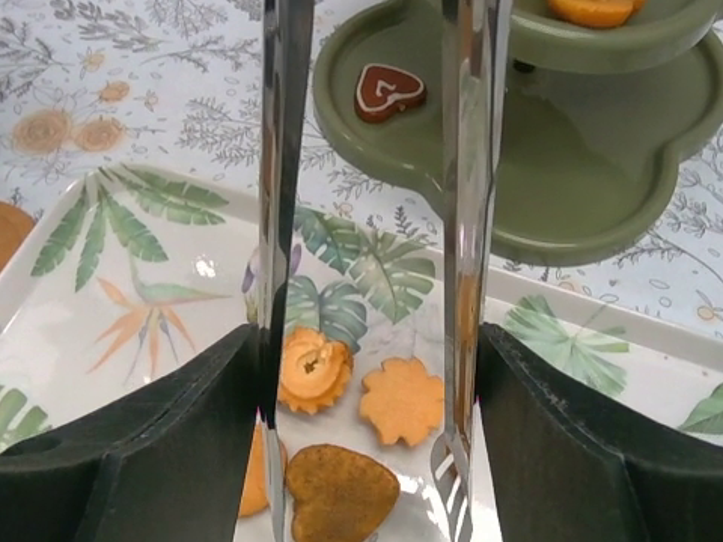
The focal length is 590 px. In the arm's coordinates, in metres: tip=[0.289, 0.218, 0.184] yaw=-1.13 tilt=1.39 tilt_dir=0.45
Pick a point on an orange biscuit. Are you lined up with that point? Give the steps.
Orange biscuit: at (401, 402)
Going straight down, the gripper lands at: (380, 461)
Error right in the image ≈ 0.011 m
Error up in the image ≈ 0.027 m
Image right, in the arm's axes = (cos(yaw), sin(yaw)) = (cos(-1.13), sin(-1.13)) = (0.427, -0.904)
Image up, in the arm's axes = (-sin(yaw), cos(yaw)) = (0.904, 0.427)
Move = error right · image right + error up · image up = 0.011 · (0.427, -0.904) + 0.027 · (0.904, 0.427) = (0.029, 0.002) m
Goal = tip + move = (0.289, 0.218) + (0.029, 0.002) = (0.318, 0.220) m
Length of the move = √(0.029² + 0.002²) = 0.029 m
Lined up (within 0.02 m)? 0.029 ≥ 0.02, so no
